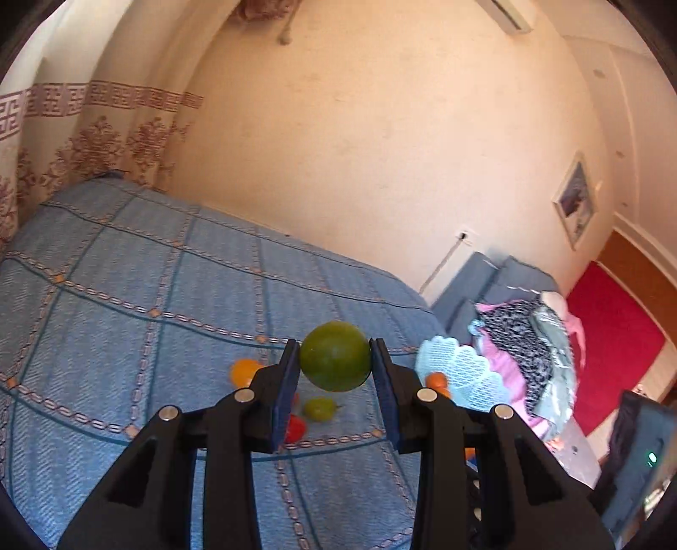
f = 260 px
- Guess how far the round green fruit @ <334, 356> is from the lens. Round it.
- about 0.11 m
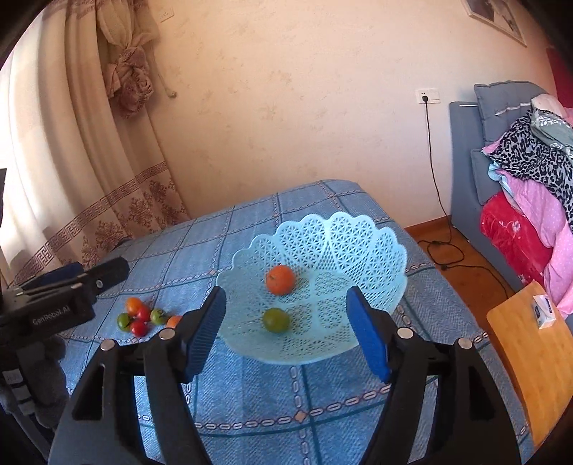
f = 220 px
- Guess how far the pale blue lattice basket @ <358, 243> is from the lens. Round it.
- about 0.27 m
